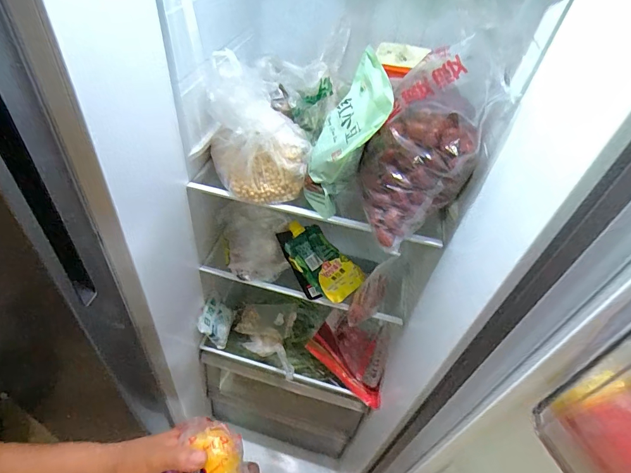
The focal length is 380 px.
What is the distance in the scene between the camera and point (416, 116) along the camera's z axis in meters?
0.505

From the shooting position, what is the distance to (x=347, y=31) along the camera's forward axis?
0.678 meters

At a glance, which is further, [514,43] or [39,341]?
[39,341]

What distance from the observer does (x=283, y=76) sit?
67.2 centimetres

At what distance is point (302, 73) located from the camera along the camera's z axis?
66.1 centimetres

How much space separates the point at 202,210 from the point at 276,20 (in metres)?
0.374

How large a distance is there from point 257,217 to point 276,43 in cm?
33.2

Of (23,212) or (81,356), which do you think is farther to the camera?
(81,356)

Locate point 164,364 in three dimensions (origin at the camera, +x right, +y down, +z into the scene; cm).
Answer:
(-28.9, 24.5, 70.2)

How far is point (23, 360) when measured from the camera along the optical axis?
0.832 meters

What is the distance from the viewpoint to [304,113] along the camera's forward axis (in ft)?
2.223

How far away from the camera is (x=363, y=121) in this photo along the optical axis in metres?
0.499

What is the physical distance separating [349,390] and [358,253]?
37.7cm

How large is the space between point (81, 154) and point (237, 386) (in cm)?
76.5

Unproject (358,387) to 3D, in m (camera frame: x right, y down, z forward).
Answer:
(0.090, 0.323, 0.824)

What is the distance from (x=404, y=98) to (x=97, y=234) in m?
0.439

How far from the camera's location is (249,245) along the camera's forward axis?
734 mm

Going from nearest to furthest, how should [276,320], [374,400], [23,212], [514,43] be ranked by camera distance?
[23,212] < [514,43] < [374,400] < [276,320]

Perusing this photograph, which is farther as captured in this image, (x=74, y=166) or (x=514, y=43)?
(x=514, y=43)

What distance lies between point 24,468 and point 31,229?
227mm

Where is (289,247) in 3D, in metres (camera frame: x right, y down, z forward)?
(-0.052, 0.021, 0.735)

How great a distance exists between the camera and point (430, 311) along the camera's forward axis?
655 millimetres

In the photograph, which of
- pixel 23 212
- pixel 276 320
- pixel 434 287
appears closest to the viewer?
pixel 23 212
